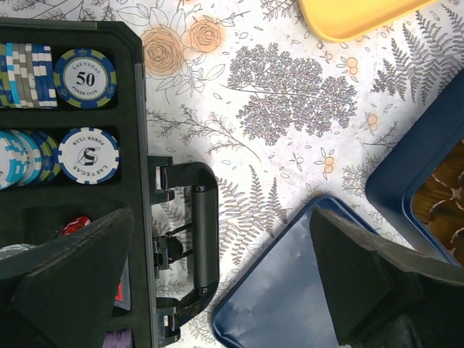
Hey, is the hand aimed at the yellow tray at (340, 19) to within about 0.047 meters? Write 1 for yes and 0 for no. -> 0
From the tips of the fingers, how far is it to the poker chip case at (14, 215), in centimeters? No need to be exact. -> Around 15 centimeters, I'd say.
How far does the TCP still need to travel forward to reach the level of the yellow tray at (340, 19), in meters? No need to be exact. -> Approximately 0.21 meters.
